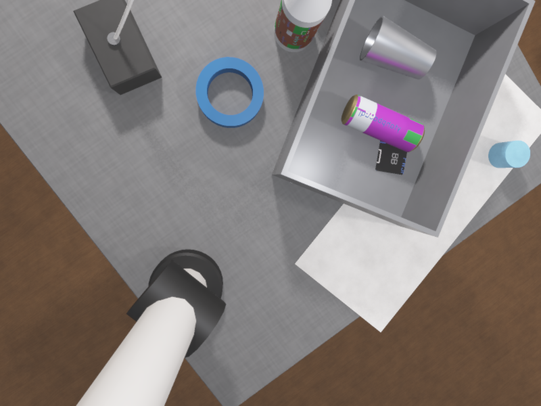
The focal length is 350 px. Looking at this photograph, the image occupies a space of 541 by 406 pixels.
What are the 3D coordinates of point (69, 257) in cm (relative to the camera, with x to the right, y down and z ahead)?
(-86.5, 23.4, 149.9)

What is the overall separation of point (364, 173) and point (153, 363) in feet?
1.496

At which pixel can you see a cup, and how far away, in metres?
(397, 50), 0.554 metres

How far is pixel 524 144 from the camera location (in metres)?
0.619

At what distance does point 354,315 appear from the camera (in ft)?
2.145

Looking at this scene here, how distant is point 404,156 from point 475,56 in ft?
0.674

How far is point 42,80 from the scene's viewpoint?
1.857 ft

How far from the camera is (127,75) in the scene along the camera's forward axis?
53.1cm

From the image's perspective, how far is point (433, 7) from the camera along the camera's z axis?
0.606 meters

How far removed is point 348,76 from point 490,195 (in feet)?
1.162

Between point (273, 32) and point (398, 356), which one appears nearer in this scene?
point (273, 32)

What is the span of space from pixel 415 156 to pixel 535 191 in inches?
58.77

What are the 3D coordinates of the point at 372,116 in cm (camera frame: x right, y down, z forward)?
(16.6, -14.2, 57.0)

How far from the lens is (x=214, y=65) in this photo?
1.871 feet

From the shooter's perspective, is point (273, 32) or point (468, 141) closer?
point (468, 141)

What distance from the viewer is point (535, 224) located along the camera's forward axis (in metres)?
1.725

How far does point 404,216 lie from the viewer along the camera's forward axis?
0.634 meters

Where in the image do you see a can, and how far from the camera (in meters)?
(383,123), 0.574 meters

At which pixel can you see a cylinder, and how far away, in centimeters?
(509, 154), 61.8 centimeters

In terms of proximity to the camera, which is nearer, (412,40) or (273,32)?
(412,40)
